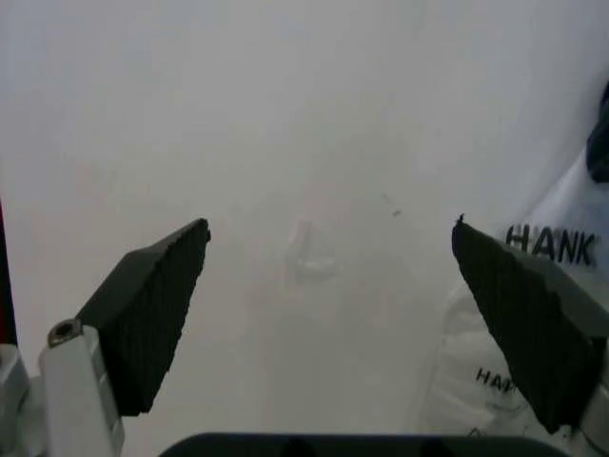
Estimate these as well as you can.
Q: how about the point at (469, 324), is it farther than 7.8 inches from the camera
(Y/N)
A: Y.
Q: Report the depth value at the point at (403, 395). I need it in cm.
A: About 46.8 centimeters.
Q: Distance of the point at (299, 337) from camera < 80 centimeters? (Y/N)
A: Y.
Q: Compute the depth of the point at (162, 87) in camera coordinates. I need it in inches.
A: About 15.7 inches.
